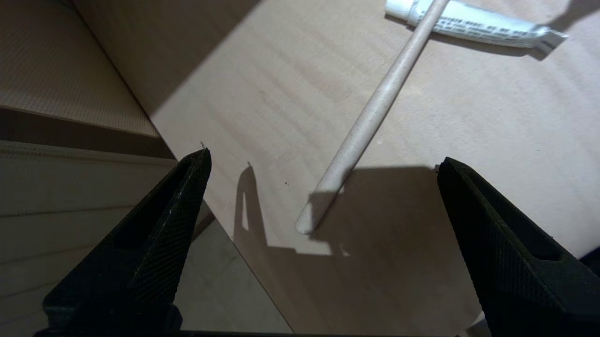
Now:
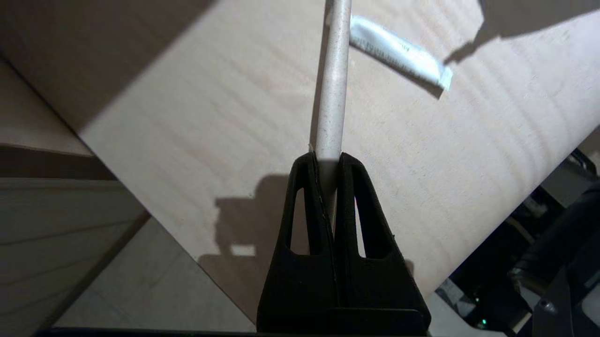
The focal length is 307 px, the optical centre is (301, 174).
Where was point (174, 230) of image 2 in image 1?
[217, 209]
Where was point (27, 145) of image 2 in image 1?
[107, 125]
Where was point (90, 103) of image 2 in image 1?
[159, 90]
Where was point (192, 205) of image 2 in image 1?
[233, 188]
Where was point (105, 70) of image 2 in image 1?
[173, 61]
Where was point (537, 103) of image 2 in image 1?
out of view
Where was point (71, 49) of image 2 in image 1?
[149, 43]
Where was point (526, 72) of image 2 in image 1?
out of view
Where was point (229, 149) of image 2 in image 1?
[270, 137]
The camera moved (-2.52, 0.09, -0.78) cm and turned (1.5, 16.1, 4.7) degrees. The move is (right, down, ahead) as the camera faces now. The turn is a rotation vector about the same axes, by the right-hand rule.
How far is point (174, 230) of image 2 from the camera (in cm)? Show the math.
Match in image 1: (217, 209)
Lens distortion: small
With the camera's turn undone = (217, 209) rotated by (-1.5, -16.1, -4.7) degrees = (117, 234)
Disparity in x = 117 - 174 = -57 px
Pixels from centre = 117 - 301 = -184 px
Depth = (focal length * move right - pixels from centre * move ahead) / disparity = (307 * (-2.52) - (-184) * (-0.78)) / (-57) = (-773.64 - 143.52) / (-57) = -917.16 / (-57) = 16.1 cm
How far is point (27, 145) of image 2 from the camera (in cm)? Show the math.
Match in image 1: (107, 125)
Lens distortion: small
With the camera's turn undone = (107, 125) rotated by (-1.5, -16.1, -4.7) degrees = (-48, 146)
Disparity in x = -48 - 27 = -75 px
Pixels from centre = -48 - 301 = -349 px
Depth = (focal length * move right - pixels from centre * move ahead) / disparity = (307 * (-2.52) - (-349) * (-0.78)) / (-75) = (-773.64 - 272.22) / (-75) = -1045.86 / (-75) = 13.9 cm
